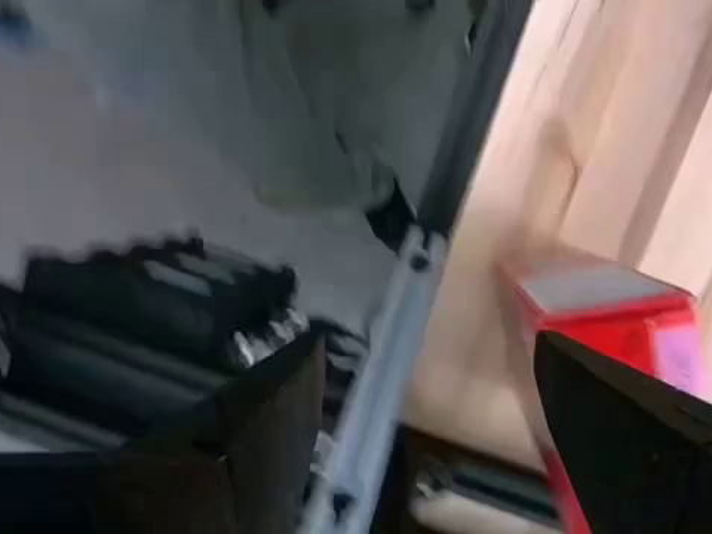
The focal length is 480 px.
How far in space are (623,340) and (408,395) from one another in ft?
0.51

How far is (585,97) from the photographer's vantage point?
0.753 feet

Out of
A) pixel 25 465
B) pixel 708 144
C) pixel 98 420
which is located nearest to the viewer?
pixel 25 465

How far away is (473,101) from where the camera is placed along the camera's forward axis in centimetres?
23.8

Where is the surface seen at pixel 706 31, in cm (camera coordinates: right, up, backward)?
(16.7, 11.2, -21.6)

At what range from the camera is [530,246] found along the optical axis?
244 millimetres

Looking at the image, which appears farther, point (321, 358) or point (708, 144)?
point (708, 144)

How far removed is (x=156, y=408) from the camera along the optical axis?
0.889 ft

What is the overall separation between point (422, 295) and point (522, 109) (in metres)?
0.11

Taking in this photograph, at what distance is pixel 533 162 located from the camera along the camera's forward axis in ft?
0.78

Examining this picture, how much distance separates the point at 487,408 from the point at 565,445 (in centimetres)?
17.9

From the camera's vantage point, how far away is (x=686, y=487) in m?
0.06

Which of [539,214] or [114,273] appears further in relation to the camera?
[114,273]

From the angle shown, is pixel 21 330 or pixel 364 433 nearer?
pixel 364 433

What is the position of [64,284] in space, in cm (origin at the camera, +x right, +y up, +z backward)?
(-17.2, -1.0, -29.6)

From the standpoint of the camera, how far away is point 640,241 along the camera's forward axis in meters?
0.23

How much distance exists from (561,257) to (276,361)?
196 mm

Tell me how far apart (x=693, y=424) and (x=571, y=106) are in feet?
0.68

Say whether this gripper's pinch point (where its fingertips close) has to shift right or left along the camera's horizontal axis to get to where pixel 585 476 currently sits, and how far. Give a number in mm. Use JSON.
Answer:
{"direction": "right", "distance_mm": 22}

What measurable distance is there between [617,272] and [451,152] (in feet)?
0.37

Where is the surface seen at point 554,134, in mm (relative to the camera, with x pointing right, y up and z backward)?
(100, 67, -234)

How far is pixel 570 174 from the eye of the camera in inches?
9.27

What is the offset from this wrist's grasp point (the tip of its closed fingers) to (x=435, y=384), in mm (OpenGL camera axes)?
(26, -46, -154)

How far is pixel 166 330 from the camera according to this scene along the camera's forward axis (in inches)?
11.29

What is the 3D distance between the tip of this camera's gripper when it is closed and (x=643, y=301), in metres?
0.06

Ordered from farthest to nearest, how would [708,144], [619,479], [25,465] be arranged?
1. [708,144]
2. [619,479]
3. [25,465]

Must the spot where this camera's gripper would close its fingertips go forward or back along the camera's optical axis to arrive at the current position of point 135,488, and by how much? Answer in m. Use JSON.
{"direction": "back", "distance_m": 0.067}
